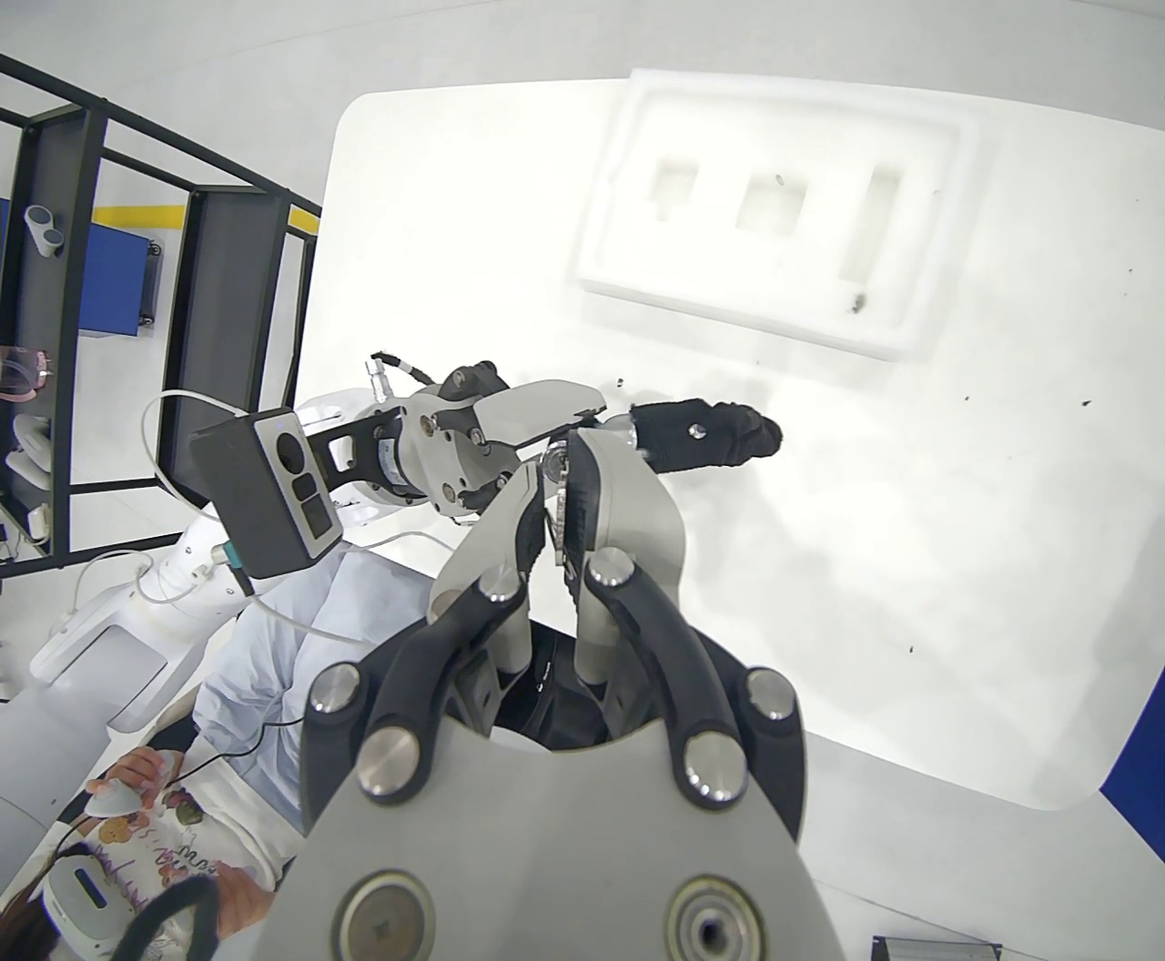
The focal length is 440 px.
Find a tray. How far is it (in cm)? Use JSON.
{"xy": [729, 293], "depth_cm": 38.8}
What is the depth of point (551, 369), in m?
0.491
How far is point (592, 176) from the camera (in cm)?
46.0
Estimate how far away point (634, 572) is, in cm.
8.6
